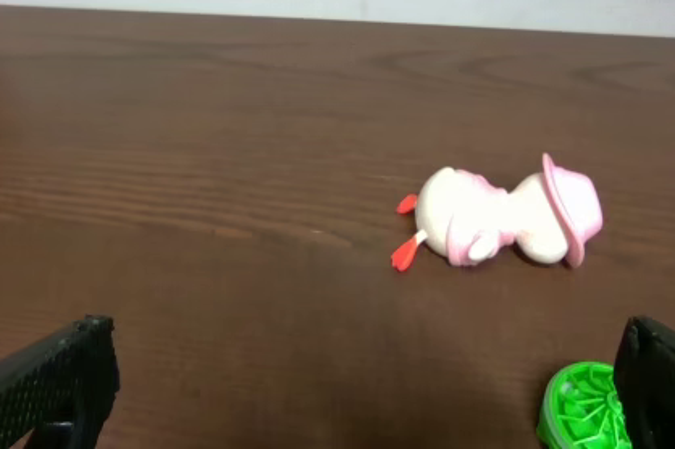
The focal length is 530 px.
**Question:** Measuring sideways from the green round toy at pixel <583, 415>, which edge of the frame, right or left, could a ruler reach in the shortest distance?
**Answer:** Right.

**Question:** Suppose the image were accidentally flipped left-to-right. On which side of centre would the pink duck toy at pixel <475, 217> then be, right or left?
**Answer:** Left.

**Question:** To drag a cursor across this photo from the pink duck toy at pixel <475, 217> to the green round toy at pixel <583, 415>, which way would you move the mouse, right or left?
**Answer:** Right.

